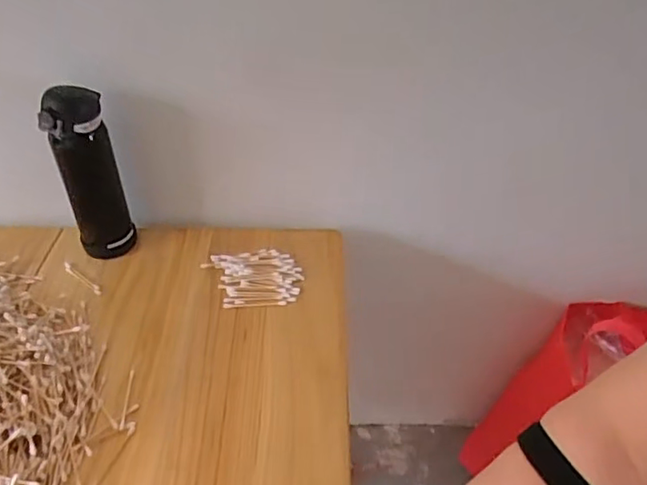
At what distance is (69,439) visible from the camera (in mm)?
511

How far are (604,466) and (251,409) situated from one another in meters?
0.330

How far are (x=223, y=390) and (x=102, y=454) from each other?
12.7 centimetres

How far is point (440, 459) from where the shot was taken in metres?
1.080

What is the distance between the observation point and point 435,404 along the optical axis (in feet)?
3.560

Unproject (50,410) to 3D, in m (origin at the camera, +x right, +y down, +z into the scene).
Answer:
(-0.252, 0.156, 0.517)

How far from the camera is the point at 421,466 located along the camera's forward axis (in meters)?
1.062

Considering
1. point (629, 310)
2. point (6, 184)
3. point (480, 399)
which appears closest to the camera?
point (6, 184)

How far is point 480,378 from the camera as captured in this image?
106.9 cm

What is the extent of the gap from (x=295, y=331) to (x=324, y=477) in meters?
0.163

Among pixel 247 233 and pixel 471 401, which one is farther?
pixel 471 401

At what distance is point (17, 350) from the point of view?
1.760 ft

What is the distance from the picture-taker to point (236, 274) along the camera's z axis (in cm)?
68.5

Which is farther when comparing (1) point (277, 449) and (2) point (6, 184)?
(2) point (6, 184)

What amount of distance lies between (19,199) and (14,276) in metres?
0.145

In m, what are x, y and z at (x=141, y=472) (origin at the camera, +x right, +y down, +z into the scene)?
(-0.166, 0.210, 0.510)

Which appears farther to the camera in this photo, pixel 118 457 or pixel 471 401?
pixel 471 401

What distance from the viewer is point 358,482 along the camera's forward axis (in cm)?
103.0

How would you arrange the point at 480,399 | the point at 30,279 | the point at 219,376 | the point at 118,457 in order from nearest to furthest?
the point at 118,457
the point at 219,376
the point at 30,279
the point at 480,399

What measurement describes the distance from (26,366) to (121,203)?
233mm

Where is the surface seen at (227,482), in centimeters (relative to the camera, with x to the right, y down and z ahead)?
(-8.9, 22.2, 51.7)

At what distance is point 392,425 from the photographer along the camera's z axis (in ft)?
3.568

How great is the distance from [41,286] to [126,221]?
125mm
